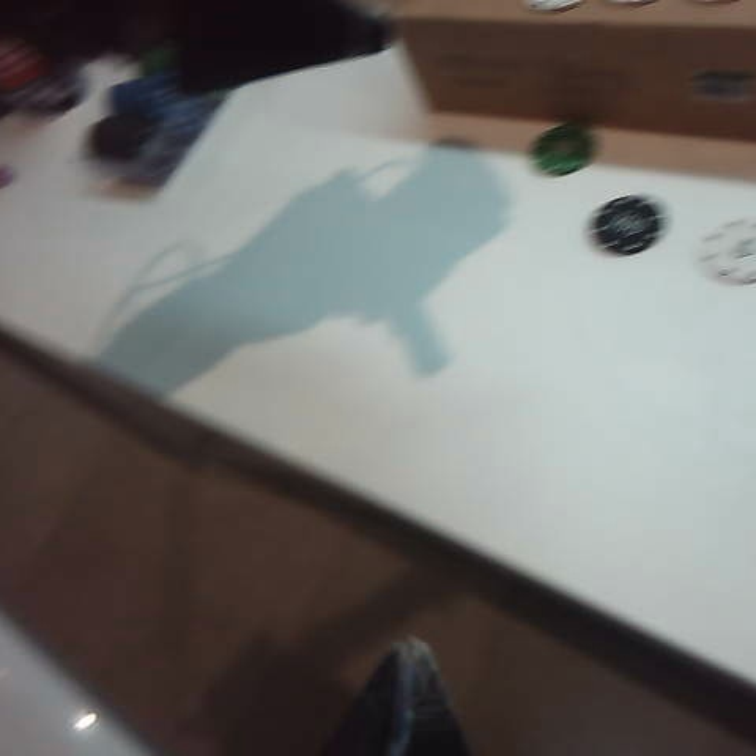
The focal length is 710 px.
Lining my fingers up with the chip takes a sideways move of 2.0 inches right.
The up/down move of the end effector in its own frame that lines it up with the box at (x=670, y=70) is 0.9 inches up.
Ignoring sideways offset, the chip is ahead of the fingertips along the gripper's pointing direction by 14.2 inches.
